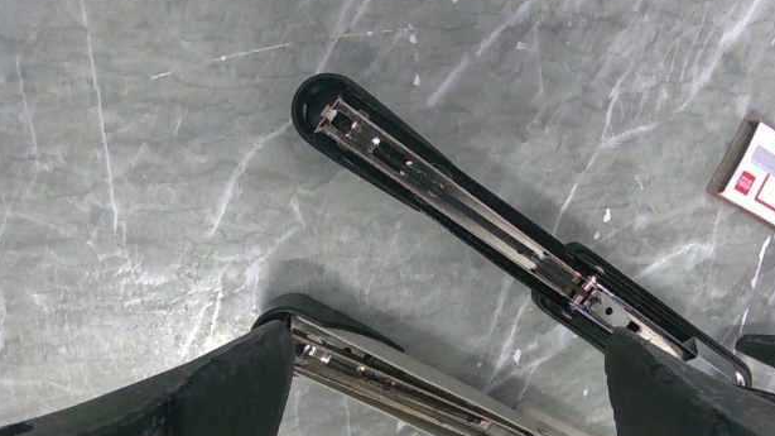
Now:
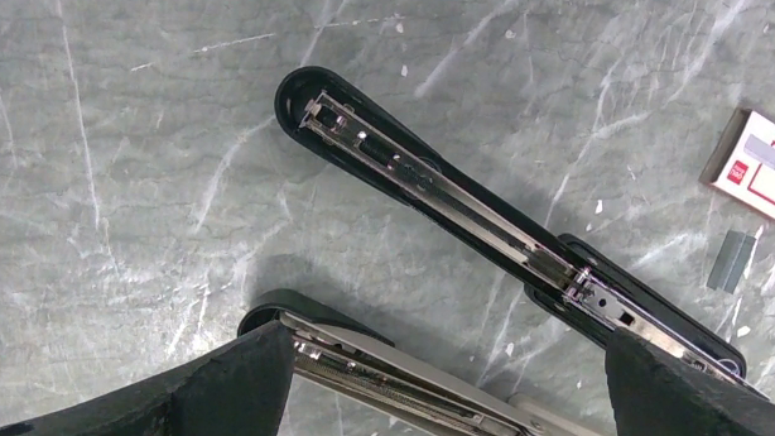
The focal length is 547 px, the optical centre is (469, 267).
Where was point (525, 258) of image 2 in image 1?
[533, 265]
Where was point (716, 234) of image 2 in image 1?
[723, 244]
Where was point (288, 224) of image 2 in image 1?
[300, 229]
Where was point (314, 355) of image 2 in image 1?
[325, 359]
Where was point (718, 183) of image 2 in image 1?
[726, 194]
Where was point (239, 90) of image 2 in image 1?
[255, 98]
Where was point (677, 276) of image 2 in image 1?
[684, 285]
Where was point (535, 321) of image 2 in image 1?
[542, 328]
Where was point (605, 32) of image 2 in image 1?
[614, 44]
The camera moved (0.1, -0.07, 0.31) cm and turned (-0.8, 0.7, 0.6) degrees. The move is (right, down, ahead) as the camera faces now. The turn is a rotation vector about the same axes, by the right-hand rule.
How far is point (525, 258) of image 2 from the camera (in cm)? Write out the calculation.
Same point in image 1: (533, 265)
Lens distortion: small
With the camera's turn undone = (533, 265) rotated by (0.8, -0.7, -0.6) degrees = (526, 257)
Parallax in x = 526 - 525 = 1 px, too small to triangulate
Depth ≈ 23.5 cm
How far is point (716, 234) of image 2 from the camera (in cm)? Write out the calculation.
Same point in image 1: (723, 244)
Lens distortion: small
With the camera's turn undone = (723, 244) rotated by (0.8, -0.7, -0.6) degrees = (715, 234)
Parallax in x = 715 - 716 = -1 px, too small to triangulate
Depth ≈ 28.7 cm
